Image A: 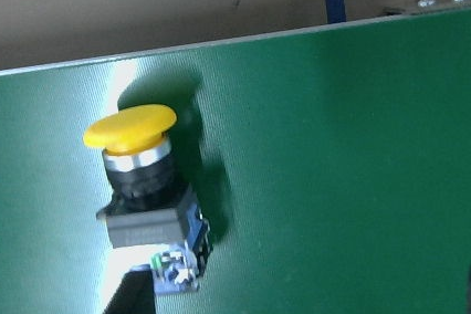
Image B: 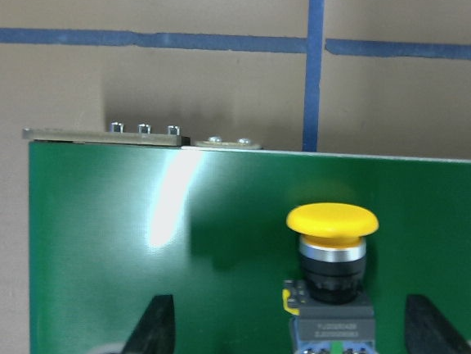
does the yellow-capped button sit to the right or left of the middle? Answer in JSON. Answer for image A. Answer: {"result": "left"}
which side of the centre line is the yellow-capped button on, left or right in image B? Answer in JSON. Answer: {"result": "right"}
